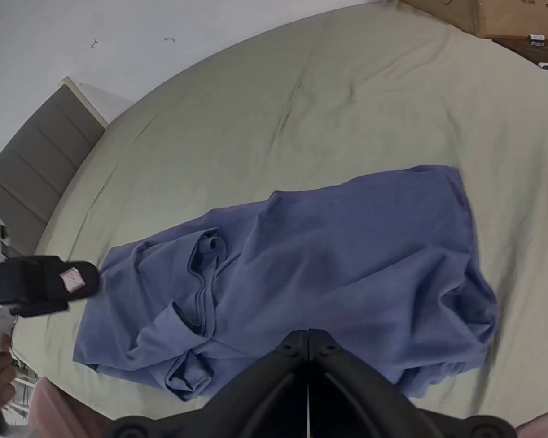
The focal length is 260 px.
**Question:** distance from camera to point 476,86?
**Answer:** 24.5cm

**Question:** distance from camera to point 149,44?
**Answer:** 87.4cm

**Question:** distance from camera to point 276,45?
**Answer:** 63.8cm

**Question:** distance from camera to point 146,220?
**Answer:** 35.9cm

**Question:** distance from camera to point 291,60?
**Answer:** 50.3cm

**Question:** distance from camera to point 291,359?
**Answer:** 8.0cm

